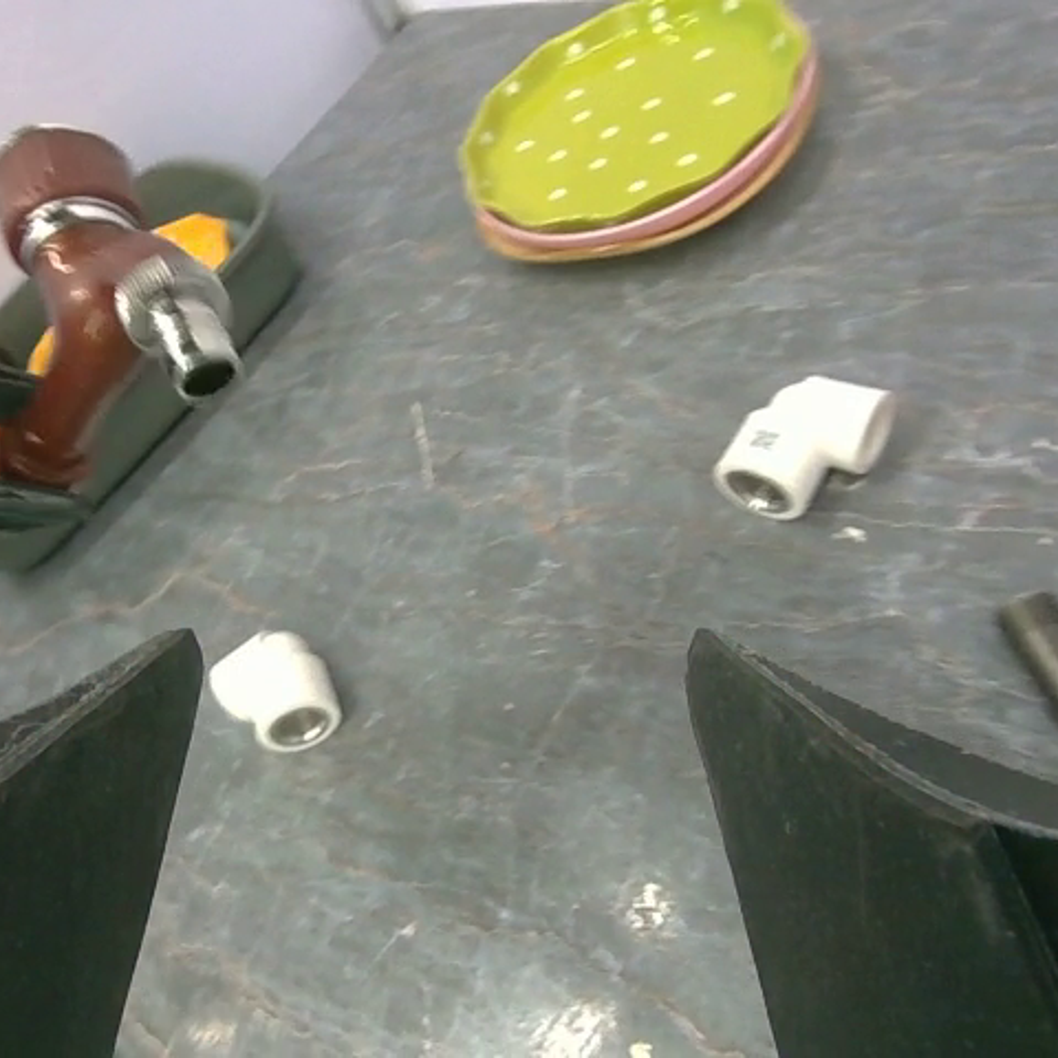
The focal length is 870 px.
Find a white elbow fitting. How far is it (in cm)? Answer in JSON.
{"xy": [807, 441], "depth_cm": 33.1}
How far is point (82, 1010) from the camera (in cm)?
10.3
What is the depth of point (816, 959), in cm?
9.9
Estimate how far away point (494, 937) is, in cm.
31.8
